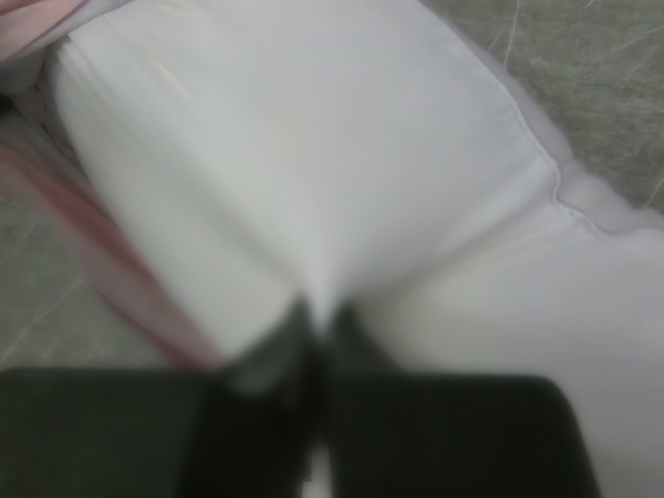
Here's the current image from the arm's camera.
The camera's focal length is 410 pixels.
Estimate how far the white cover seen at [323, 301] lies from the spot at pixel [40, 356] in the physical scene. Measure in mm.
~511 millimeters
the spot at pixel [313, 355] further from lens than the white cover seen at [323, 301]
nope
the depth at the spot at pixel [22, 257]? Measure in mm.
The depth is 506 millimeters.
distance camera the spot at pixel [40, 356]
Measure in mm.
Roughly 478 millimeters.
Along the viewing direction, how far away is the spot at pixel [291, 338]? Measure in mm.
I'd estimate 95 millimeters.
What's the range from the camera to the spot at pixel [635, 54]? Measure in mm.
Looks like 378 millimeters.
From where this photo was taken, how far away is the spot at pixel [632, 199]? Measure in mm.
Somewhere near 360 millimeters.
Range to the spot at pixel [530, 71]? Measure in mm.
About 397 millimeters from the camera.
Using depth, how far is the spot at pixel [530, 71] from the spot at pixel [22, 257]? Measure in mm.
Approximately 625 millimeters.
